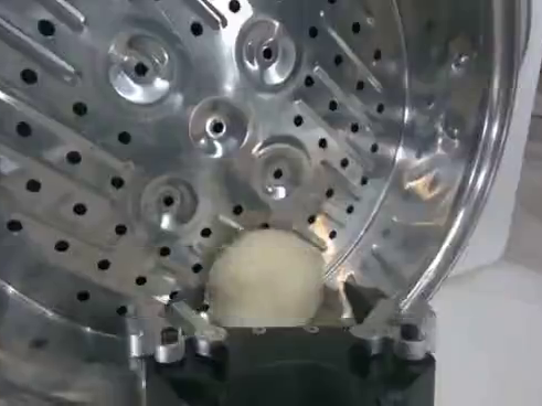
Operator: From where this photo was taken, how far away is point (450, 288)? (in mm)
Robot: about 586 millimetres
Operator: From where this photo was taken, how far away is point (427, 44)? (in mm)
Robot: about 202 millimetres
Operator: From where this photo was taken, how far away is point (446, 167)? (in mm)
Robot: about 221 millimetres
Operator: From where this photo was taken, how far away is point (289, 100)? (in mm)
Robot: about 199 millimetres
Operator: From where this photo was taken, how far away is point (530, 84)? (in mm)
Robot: about 555 millimetres
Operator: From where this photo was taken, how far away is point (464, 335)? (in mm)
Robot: about 491 millimetres
